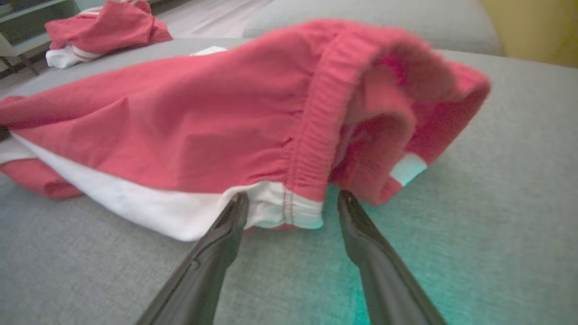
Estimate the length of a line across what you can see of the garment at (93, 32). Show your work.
True size ≈ 16.6 cm
Opposite edges: (51, 44), (153, 16)
Apparent size = √((153 − 51)² + (44 − 16)²) = 106 px
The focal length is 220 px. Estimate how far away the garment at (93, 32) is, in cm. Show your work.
Depth = focal length × true size / apparent size = 220 × 16.6 / 106 = 34.5 cm
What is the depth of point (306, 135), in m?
0.09
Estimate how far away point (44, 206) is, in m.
0.15
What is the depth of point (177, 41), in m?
0.38
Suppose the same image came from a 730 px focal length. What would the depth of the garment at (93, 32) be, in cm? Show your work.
Depth = focal length × true size / apparent size = 730 × 16.6 / 106 = 114.3 cm
